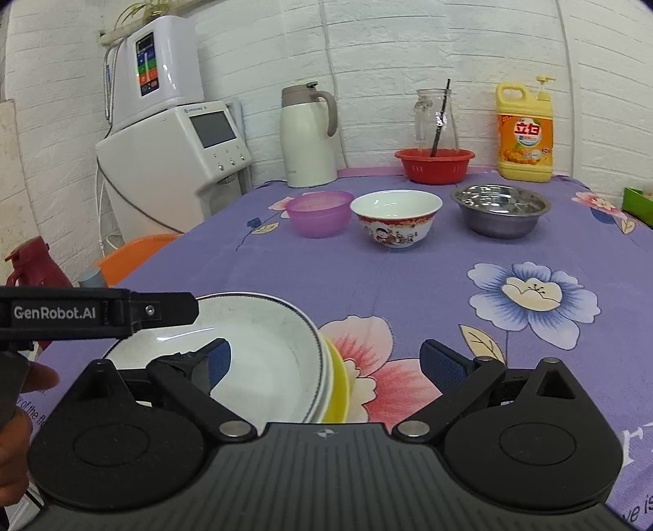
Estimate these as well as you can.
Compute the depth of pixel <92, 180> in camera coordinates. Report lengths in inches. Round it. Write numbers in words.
thirty-one inches
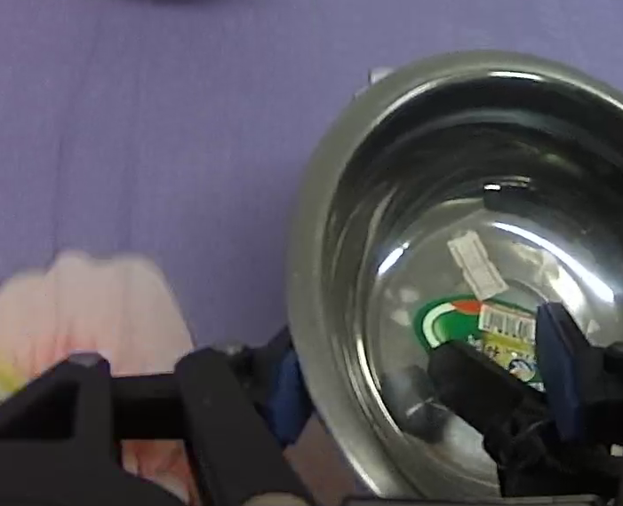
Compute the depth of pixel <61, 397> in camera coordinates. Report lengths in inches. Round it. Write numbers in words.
four inches
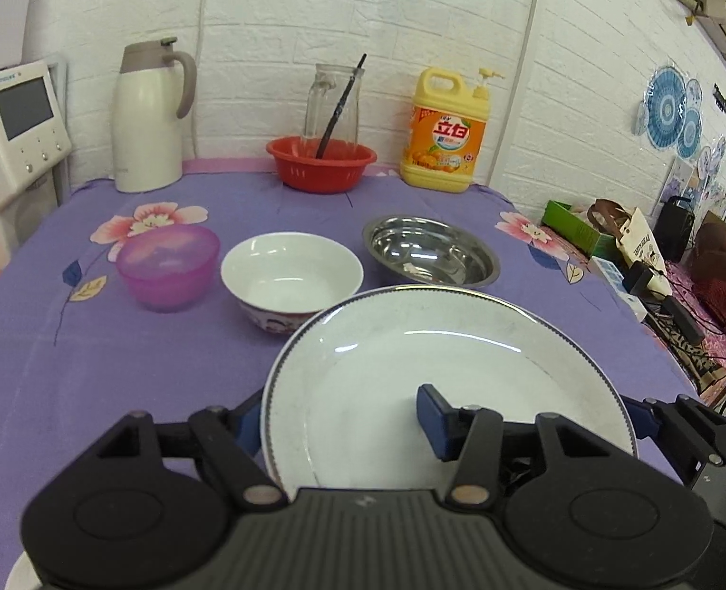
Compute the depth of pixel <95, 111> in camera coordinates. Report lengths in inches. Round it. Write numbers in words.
nineteen inches
